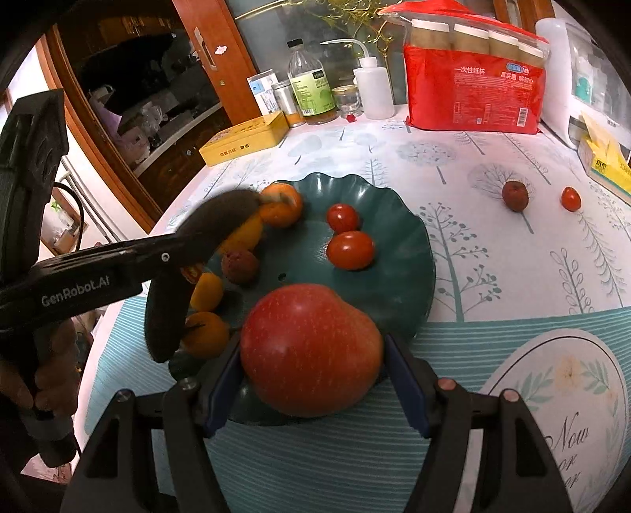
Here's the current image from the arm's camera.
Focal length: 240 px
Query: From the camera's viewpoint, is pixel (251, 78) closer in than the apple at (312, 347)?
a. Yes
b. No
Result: b
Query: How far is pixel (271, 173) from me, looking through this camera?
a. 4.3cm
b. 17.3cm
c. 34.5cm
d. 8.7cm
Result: c
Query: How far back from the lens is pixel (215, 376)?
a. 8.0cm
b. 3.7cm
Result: a
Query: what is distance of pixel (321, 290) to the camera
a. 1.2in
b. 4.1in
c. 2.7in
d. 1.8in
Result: b
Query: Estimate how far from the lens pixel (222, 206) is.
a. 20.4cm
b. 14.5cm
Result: b
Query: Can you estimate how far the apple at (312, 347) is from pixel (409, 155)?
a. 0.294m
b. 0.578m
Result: a
